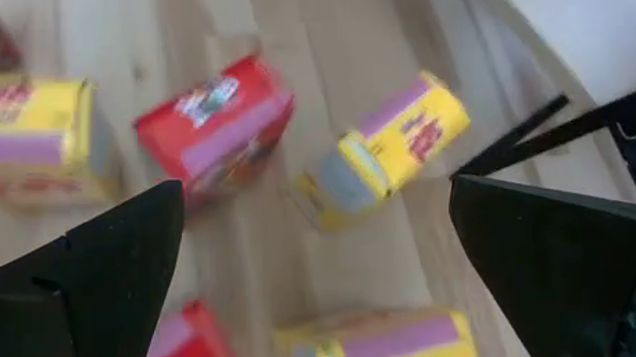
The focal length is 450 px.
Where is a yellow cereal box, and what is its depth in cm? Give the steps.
Pixel: (377, 159)
Edge pixels: (358, 130), (403, 183)
Size in the image = √((403 - 358)² + (183 - 130)²) = 70 px
Physical size ≈ 3.5 cm
Distance from the camera = focal length × physical size / size in the image = 450 × 3.5 / 70 = 22.5 cm
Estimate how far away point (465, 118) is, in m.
0.25
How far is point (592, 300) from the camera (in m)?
0.06
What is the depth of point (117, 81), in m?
0.35
